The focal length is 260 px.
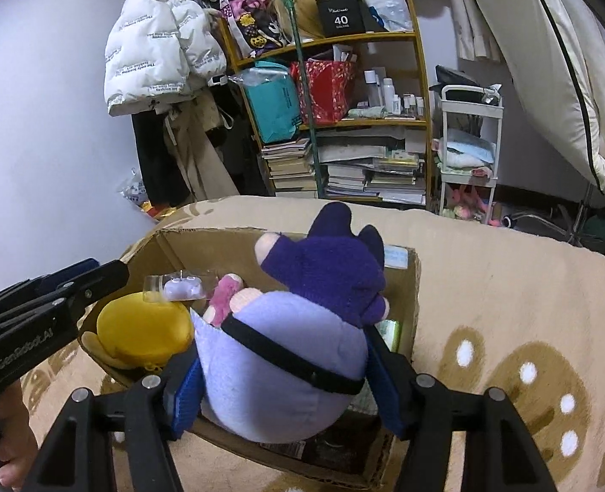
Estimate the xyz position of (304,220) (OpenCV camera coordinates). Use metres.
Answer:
(0.004, -0.041, 0.417)

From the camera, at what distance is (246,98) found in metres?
0.897

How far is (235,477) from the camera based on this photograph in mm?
152

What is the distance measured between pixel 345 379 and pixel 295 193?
3.556 ft

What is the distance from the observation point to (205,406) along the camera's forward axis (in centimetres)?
8.0

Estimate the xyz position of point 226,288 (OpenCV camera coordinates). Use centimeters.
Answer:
(-7.1, 4.0, 23.5)

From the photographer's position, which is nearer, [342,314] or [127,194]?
[342,314]

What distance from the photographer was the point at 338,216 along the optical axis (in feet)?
0.384

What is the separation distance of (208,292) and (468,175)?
2.601ft

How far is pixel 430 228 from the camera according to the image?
347 mm

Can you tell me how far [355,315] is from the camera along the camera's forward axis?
9.9cm

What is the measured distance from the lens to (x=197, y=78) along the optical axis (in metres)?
0.775

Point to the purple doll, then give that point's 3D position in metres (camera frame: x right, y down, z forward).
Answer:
(289, 341), at (-0.004, 0.031, 0.082)

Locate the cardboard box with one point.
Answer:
(411, 294)

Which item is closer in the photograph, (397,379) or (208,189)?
(397,379)

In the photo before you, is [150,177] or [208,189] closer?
[150,177]

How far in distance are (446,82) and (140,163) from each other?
3.827 ft

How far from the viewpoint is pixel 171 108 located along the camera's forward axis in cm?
85.1

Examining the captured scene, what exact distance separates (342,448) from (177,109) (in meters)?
1.136
